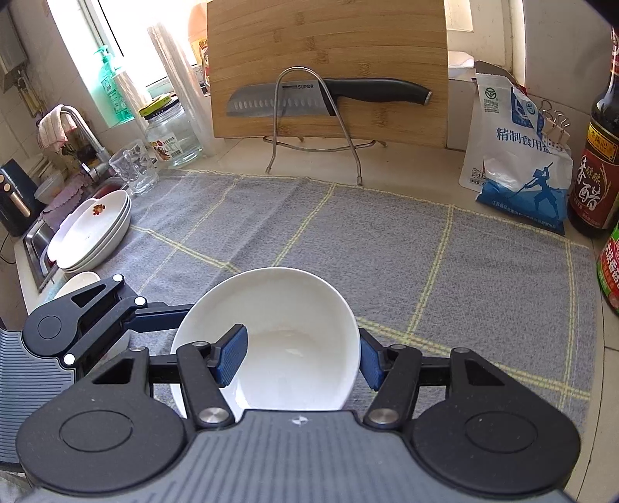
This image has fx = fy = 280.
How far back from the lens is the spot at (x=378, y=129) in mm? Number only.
291
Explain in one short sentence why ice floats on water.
Ice floats because it is less dense than liquid water.
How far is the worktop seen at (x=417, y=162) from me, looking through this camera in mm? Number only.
339
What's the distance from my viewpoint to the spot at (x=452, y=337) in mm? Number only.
193
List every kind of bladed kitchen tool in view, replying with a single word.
Knife
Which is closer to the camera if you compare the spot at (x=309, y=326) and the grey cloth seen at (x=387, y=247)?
spot at (x=309, y=326)
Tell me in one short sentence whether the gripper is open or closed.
The gripper is open, with its two fingers spread apart.
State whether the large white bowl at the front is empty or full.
The large white bowl is empty.
